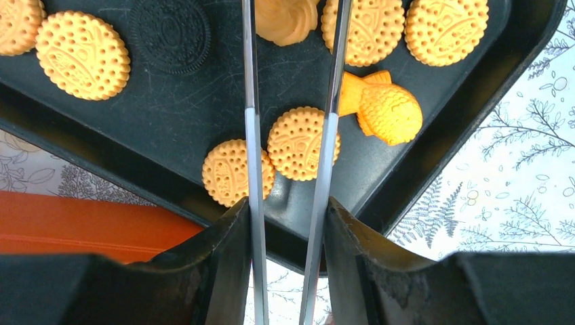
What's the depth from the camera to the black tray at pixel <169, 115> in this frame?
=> 19 centimetres.
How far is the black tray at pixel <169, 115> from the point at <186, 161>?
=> 3 centimetres.
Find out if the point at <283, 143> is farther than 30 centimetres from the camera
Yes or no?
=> No.
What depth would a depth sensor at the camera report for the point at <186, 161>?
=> 20 centimetres.
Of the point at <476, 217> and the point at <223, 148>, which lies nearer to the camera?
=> The point at <223, 148>.
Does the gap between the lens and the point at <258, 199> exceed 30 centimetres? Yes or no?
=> No.
